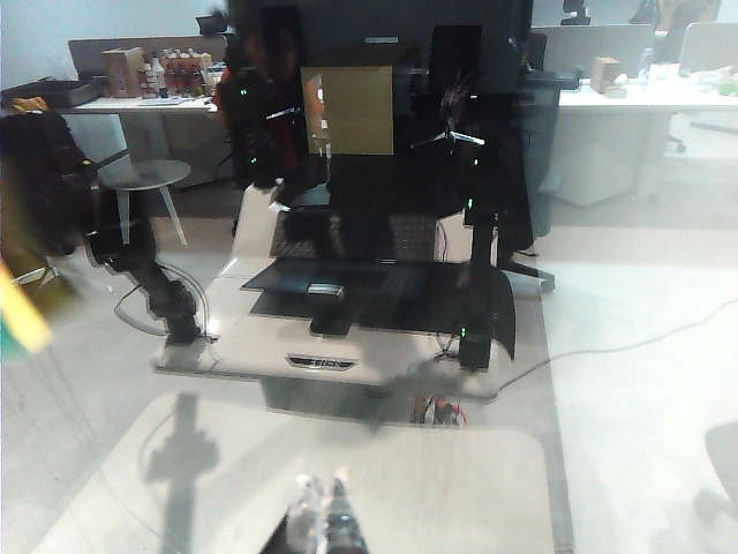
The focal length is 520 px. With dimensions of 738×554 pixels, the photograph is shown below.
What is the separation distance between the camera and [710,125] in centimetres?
319.0

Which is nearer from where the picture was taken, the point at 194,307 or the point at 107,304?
the point at 194,307

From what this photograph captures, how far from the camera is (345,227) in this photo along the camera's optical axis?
142.3 cm

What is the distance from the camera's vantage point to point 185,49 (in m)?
3.692

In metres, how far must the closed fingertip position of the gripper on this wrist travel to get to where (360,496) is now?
0.779

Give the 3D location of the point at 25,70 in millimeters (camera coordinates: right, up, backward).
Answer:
(-2288, 1337, -3431)

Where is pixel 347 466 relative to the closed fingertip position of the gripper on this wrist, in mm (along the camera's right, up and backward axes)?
(-37, -279, -772)

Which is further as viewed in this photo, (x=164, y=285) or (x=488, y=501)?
(x=164, y=285)

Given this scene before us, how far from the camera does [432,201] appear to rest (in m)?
1.483

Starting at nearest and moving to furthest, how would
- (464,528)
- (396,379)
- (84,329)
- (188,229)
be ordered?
(464,528), (396,379), (84,329), (188,229)

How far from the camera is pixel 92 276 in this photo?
2961 millimetres

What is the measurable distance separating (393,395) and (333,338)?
0.195 m

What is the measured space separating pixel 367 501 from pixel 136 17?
156.70 inches

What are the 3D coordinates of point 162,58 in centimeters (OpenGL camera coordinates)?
(-148.3, 150.6, -366.3)

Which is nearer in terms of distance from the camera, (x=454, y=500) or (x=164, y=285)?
(x=454, y=500)

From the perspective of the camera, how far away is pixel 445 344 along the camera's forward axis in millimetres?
1086

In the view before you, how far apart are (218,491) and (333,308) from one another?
0.442 meters

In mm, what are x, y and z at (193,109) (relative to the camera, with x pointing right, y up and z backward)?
(-1199, 1092, -3462)

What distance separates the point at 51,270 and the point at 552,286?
278.4 cm

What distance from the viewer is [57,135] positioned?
3124 millimetres

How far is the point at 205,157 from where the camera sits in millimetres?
3918

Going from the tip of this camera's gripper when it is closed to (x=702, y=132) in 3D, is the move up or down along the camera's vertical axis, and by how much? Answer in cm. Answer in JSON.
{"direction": "up", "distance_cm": 90.9}

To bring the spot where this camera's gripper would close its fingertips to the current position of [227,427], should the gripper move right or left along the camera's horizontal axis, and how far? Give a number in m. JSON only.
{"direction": "left", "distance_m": 0.260}

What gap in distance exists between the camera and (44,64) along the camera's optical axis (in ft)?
11.527

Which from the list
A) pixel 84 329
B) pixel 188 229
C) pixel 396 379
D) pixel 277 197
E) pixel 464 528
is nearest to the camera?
pixel 464 528

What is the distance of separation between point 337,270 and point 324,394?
39.8 centimetres

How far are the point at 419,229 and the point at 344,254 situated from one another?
0.212 m
